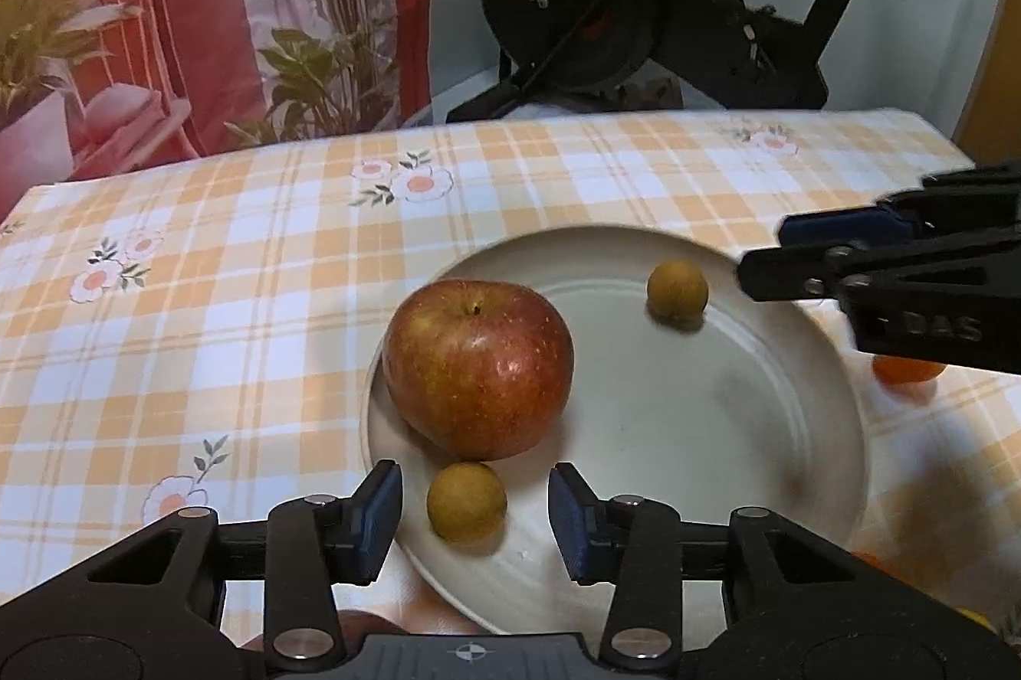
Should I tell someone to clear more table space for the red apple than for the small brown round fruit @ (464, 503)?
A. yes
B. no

A. yes

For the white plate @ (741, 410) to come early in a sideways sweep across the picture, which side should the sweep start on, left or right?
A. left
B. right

B. right

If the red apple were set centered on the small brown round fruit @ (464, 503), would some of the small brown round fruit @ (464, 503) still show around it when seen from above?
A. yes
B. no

B. no

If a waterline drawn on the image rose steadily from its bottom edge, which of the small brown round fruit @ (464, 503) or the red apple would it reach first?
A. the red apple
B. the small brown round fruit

B. the small brown round fruit

